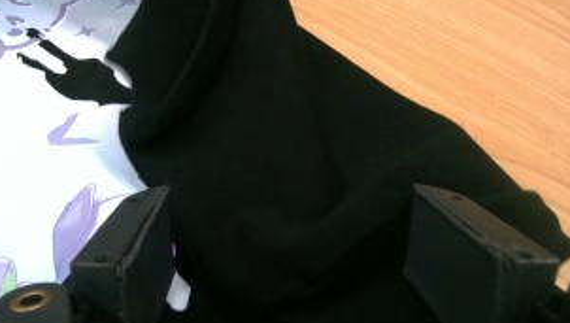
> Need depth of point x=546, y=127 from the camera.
17.0 centimeters.
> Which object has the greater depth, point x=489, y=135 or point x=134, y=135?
Point x=489, y=135.
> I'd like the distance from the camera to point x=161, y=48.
14.4 centimeters.
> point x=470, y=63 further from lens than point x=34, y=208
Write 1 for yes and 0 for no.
1
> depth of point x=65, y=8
16.6 centimeters.
